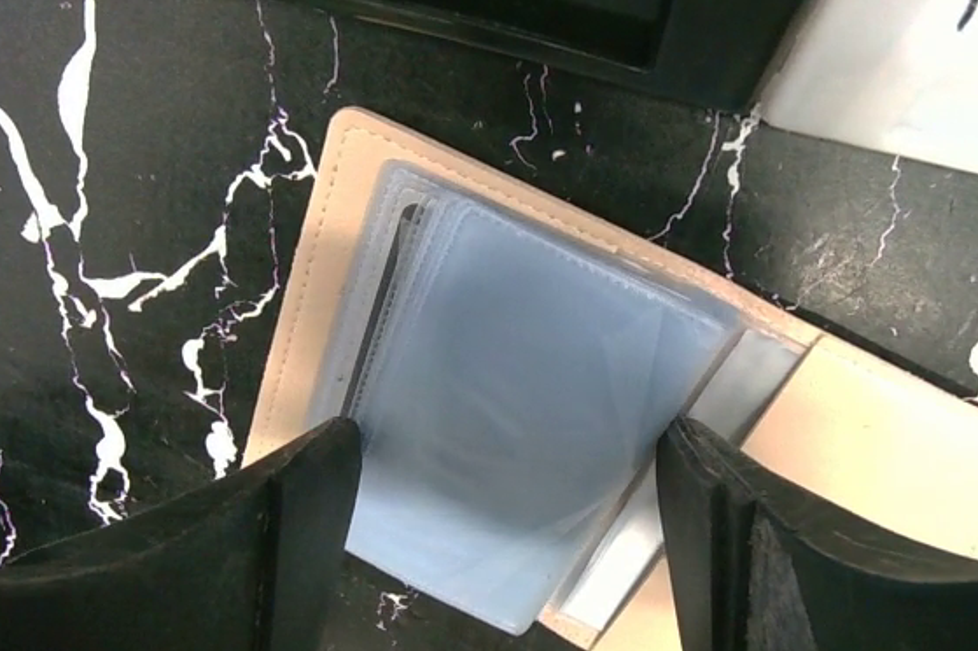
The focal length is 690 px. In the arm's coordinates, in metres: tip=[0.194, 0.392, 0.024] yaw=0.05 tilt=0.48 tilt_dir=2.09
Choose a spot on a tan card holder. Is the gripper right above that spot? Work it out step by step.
Tan card holder: pixel (852, 429)
Where the gripper would land: (508, 430)
Error right in the picture ~ 0.069 m
Error up in the picture ~ 0.008 m
Picture right, in the arm's axes = (cos(yaw), sin(yaw)) = (cos(0.05), sin(0.05)) = (0.999, 0.050)
Picture up, in the arm's axes = (-sin(yaw), cos(yaw)) = (-0.050, 0.999)
Move = error right * picture right + error up * picture up = 0.069 * (0.999, 0.050) + 0.008 * (-0.050, 0.999) = (0.069, 0.011) m
Target = tip + move = (0.194, 0.392) + (0.069, 0.011) = (0.263, 0.403) m
Length of the move = sqrt(0.069**2 + 0.011**2) = 0.070 m
Lined up (within 0.02 m)? 0.070 >= 0.02, so no
